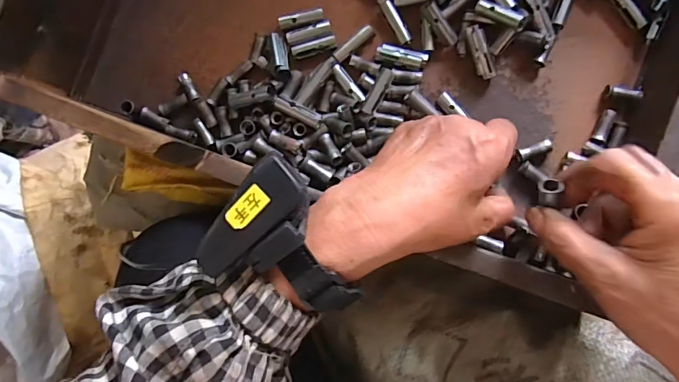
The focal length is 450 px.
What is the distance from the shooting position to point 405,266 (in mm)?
369

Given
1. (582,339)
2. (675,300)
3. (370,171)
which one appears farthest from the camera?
(582,339)

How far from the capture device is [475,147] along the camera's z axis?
263mm

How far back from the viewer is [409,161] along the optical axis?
0.881ft

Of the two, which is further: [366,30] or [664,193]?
[366,30]

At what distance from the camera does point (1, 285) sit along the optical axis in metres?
0.502

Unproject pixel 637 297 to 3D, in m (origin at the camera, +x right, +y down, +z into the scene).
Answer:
(0.147, 0.052, 0.225)

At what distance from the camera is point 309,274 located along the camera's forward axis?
0.249m

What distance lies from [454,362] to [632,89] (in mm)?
248

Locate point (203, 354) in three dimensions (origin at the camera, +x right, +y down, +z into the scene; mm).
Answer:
(-73, 87, 244)

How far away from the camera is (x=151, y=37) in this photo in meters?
0.390

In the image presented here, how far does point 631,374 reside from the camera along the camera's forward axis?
318mm

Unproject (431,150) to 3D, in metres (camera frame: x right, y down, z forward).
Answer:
(0.054, -0.024, 0.267)

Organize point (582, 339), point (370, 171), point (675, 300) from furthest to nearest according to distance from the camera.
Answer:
1. point (582, 339)
2. point (370, 171)
3. point (675, 300)

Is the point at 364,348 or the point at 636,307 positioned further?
the point at 364,348

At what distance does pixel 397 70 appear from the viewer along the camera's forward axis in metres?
0.355

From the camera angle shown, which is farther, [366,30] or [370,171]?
[366,30]

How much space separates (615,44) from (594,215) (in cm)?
15.2

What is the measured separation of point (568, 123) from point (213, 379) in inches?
12.00

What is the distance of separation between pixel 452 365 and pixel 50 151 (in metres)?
0.714

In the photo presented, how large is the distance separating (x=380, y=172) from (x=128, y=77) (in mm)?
252

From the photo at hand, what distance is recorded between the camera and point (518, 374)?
1.128 feet

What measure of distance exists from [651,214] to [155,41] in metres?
0.380
